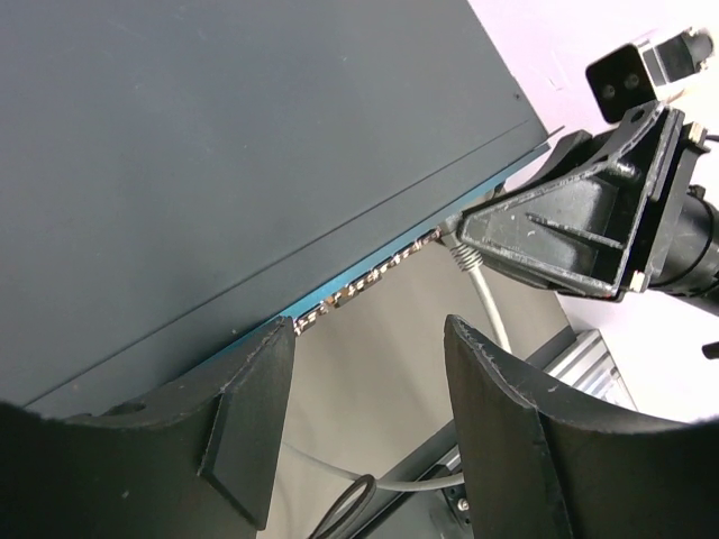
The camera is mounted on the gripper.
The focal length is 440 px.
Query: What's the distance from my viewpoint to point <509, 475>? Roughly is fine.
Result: Approx. 8 centimeters.
